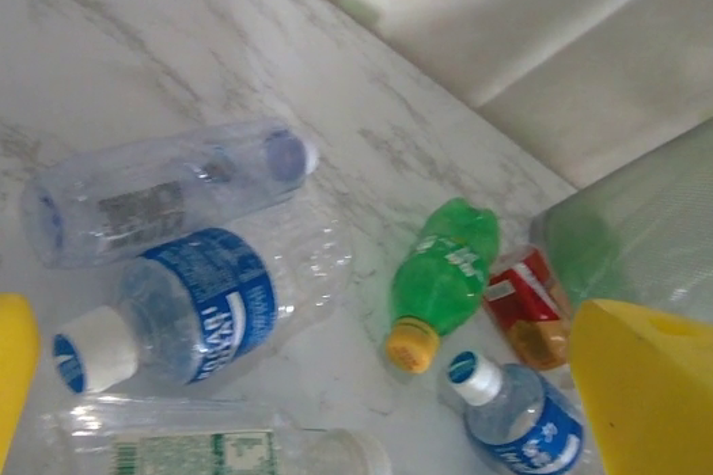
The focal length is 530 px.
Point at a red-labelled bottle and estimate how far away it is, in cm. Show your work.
Position in the image: (523, 311)
Endpoints: (502, 260), (562, 365)
Size in the image = sqrt((562 - 502)^2 + (365 - 260)^2) = 121 px
Physical size ≈ 9.5 cm
Distance from the camera = focal length * physical size / size in the image = 530 * 9.5 / 121 = 41.6 cm
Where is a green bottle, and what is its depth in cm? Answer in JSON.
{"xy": [447, 276], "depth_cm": 36.2}
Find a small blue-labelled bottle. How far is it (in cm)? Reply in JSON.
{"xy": [516, 413], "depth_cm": 34.2}
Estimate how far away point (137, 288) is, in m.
0.24
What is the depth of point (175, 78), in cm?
36.8
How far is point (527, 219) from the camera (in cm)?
61.9
